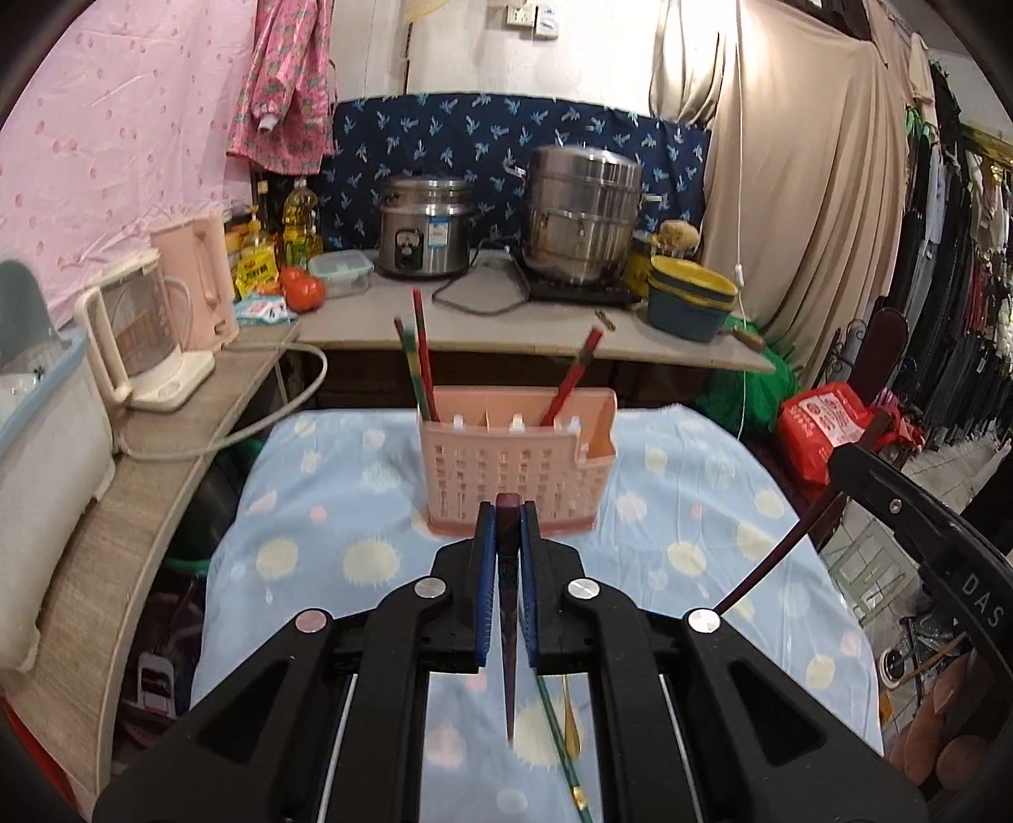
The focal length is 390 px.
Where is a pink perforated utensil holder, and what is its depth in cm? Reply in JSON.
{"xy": [516, 466], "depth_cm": 34.3}
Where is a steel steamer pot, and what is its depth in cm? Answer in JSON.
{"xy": [586, 216], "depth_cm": 76.0}
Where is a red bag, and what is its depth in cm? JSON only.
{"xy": [830, 425], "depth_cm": 84.4}
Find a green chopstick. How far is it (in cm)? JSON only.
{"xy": [550, 709], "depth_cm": 25.3}
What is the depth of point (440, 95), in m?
0.834
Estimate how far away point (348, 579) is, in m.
0.337
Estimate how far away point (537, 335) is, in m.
0.743
